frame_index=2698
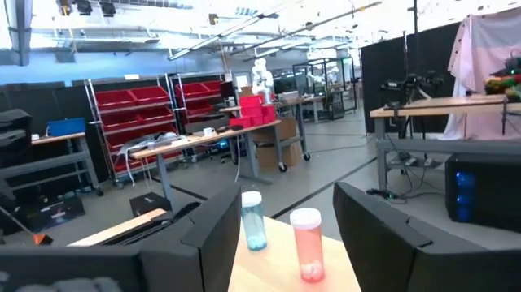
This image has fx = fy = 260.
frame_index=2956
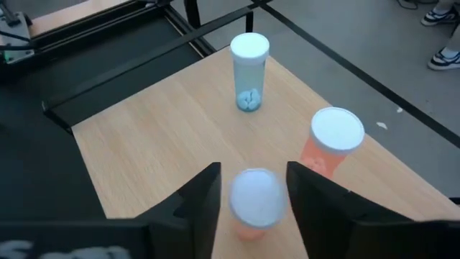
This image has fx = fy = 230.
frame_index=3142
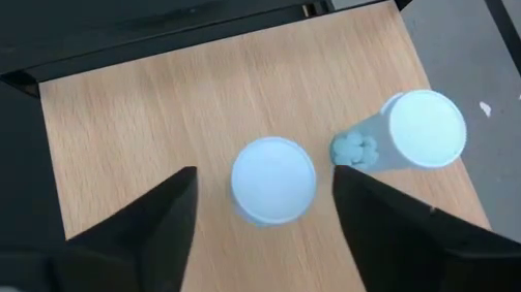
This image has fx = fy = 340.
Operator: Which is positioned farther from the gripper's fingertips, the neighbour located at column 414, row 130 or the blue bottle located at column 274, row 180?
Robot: The neighbour.
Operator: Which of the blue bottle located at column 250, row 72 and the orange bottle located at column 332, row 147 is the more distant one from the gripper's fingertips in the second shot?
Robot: The blue bottle.
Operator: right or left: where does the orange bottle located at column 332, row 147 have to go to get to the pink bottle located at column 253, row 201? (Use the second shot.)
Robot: Left.
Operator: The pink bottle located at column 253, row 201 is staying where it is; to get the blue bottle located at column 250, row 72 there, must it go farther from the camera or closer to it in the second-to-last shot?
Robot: Closer.
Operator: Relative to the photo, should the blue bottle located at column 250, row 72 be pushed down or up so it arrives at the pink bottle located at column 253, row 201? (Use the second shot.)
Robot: Down.
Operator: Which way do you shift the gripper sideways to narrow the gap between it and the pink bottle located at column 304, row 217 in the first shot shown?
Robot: Right.
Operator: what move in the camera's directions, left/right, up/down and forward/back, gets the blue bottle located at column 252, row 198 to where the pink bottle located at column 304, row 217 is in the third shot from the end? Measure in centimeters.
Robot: Right by 4.7 centimetres, then down by 0.5 centimetres, then back by 6.1 centimetres.
